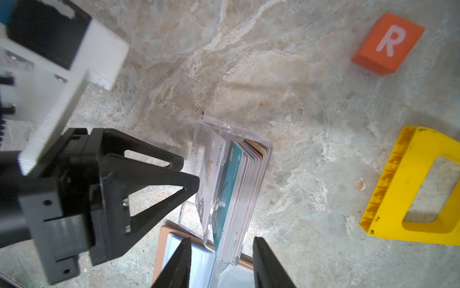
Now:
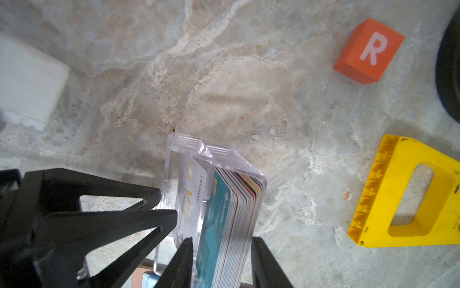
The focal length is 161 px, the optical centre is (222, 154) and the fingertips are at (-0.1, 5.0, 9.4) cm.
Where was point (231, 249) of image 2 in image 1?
[240, 198]
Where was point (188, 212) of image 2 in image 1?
[208, 177]
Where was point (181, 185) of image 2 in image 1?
[205, 159]
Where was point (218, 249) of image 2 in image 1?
[229, 199]
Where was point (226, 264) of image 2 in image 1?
[235, 213]
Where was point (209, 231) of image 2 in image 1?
[224, 190]
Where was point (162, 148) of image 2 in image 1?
[192, 128]
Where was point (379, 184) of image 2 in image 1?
[393, 174]
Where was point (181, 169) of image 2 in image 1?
[206, 145]
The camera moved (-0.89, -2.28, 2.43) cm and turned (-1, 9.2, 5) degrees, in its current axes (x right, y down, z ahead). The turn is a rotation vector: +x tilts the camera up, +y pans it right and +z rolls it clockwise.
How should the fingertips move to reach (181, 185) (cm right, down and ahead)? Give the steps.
Match in image 1: (205, 159)
Lens distortion: small
Corrected for the turn = (205, 159) rotated by (1, -9.2, -5) degrees = (179, 159)
Parallax in y = 159 - 185 = -26 px
Pixels from centre = 159 - 154 = 5 px
Depth = (focal length · move down - pixels from centre · move ahead) / parallax = (161 · (-2.28) - 5 · 2.43) / (-26) = (-367.08 - 12.15) / (-26) = -379.23 / (-26) = 14.6 cm
Right of the camera ≈ -3.7 cm
Down from the camera ≈ 2.6 cm
From the fingertips = (right, down, depth) - fingertips = (-3.7, 2.6, 14.6) - (-0.1, 5.0, 9.4) = (-3.6, -2.4, 5.2) cm
Between the fingers? no
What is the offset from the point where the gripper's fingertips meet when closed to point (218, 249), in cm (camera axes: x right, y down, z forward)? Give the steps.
Match in image 1: (229, 199)
Lens distortion: small
Corrected for the turn = (229, 199) rotated by (1, -9.2, -5) degrees = (207, 197)
Parallax in y = 197 - 249 = -52 px
Pixels from centre = 197 - 154 = 43 px
Depth = (focal length · move down - pixels from centre · move ahead) / parallax = (161 · (-2.28) - 43 · 2.43) / (-52) = (-367.08 - 104.49) / (-52) = -471.57 / (-52) = 9.1 cm
Right of the camera ≈ -0.2 cm
Down from the camera ≈ 4.9 cm
From the fingertips = (right, down, depth) - fingertips = (-0.2, 4.9, 9.1) - (-0.1, 5.0, 9.4) = (-0.1, -0.1, -0.3) cm
Between the fingers? yes
